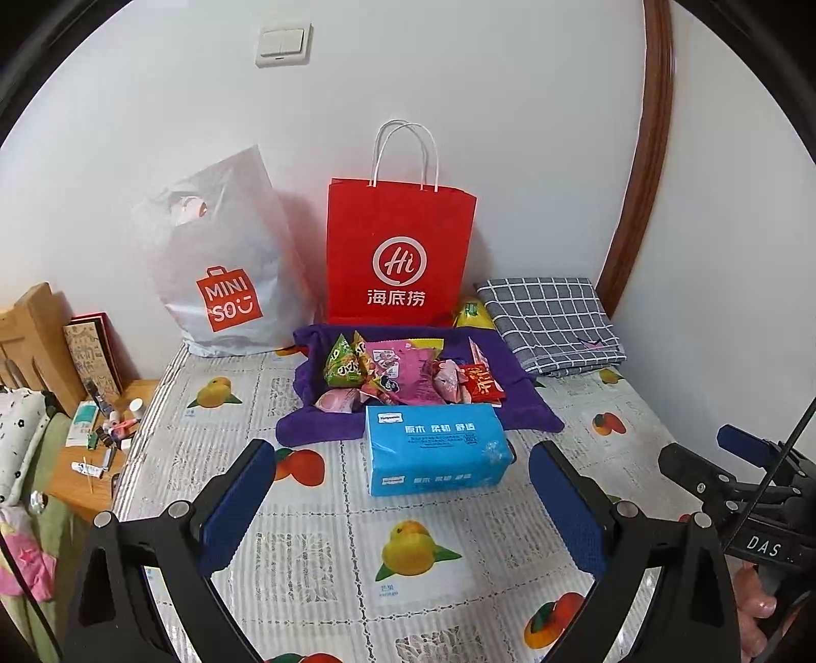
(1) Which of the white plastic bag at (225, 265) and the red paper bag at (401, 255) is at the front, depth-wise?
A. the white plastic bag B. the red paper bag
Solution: A. the white plastic bag
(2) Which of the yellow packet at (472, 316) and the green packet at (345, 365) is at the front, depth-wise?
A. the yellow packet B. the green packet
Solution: B. the green packet
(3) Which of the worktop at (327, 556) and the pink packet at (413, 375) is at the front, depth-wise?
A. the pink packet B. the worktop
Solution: B. the worktop
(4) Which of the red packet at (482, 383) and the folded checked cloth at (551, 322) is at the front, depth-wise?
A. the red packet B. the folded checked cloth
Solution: A. the red packet
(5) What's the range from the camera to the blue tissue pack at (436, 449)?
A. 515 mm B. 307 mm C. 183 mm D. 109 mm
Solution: B. 307 mm
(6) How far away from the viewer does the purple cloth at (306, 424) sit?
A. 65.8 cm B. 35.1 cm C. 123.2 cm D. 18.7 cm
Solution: B. 35.1 cm
